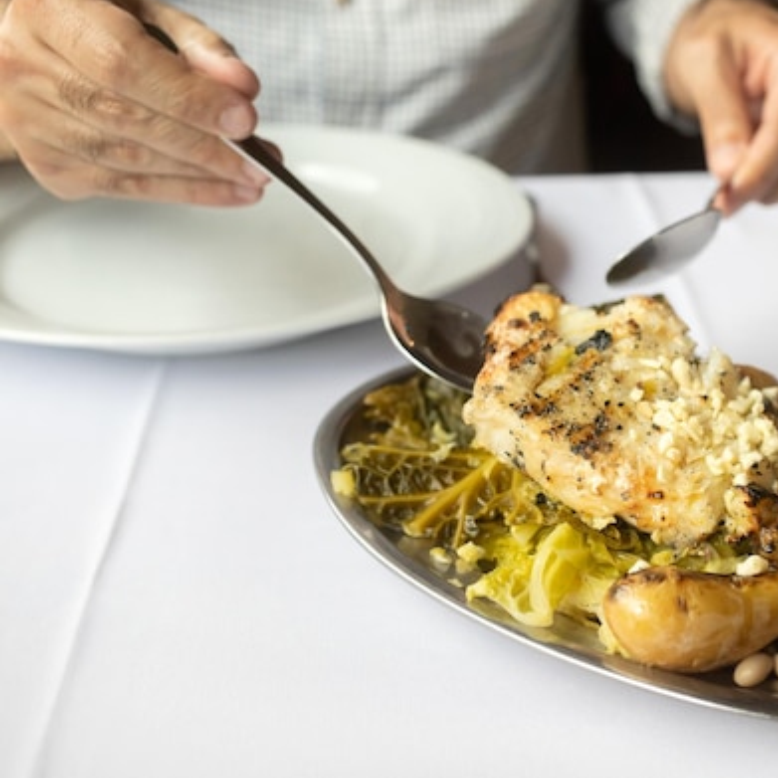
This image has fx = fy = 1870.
Of the two, the spoon near <402, 311> and the roasted potato near <699, 615>, the one nearest the camera is the roasted potato.
The depth of point <725, 96> is 110.4 centimeters.
From where the picture was taken, point <428, 639> is about 73.3 centimeters away.
Of the grilled fish fillet near <687, 448> and point <106, 377>, the one farther from the camera is point <106, 377>.
